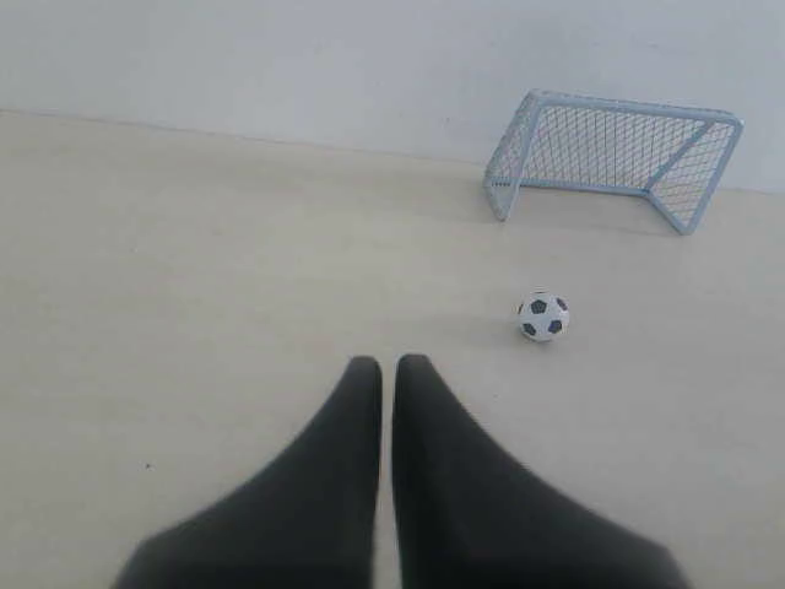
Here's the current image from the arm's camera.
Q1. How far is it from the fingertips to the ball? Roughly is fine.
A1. The ball sits 32 centimetres from the gripper's fingertips.

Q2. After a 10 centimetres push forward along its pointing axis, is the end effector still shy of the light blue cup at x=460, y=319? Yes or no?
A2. I can't find the light blue cup in this picture.

